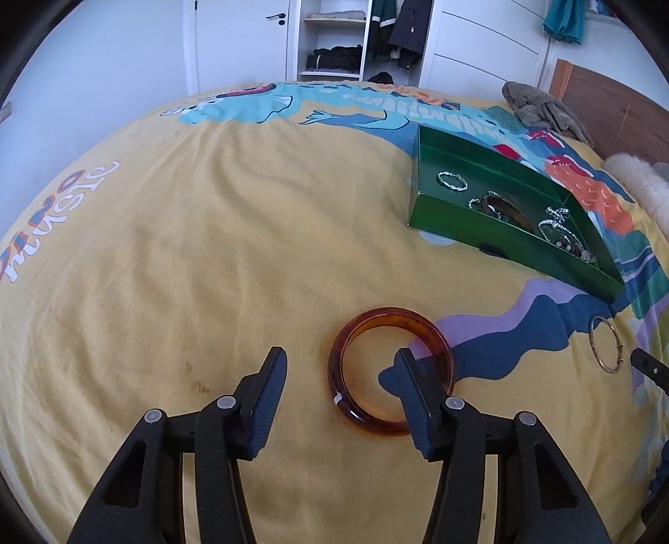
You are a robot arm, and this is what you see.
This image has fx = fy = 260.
(1) Find the depth of the spot at pixel (x=125, y=215). Give it in centimeters.
Solution: 19.9
(2) Of the spot at pixel (x=435, y=295) and the spot at pixel (x=399, y=234), which is a longer way from the camera?
Solution: spot at pixel (x=399, y=234)
(3) In the actual world, the spot at pixel (x=399, y=234) is how far from the spot at pixel (x=125, y=215)? Give it in centimeters.
Solution: 28.4
